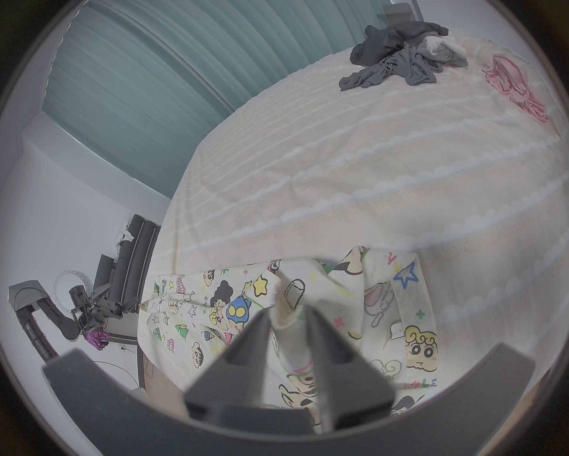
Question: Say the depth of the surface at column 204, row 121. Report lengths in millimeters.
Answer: Roughly 1190 mm from the viewpoint.

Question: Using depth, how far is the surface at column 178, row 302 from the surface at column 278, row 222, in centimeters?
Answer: Around 25.8 cm.

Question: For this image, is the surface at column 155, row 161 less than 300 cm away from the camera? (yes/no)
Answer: Yes.

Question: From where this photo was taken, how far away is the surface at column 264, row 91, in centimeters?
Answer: The surface at column 264, row 91 sits about 79.6 cm away.

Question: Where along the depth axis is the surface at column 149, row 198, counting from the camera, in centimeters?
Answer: Maybe 171.4 cm.

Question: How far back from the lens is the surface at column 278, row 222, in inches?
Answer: Maybe 9.5 in.

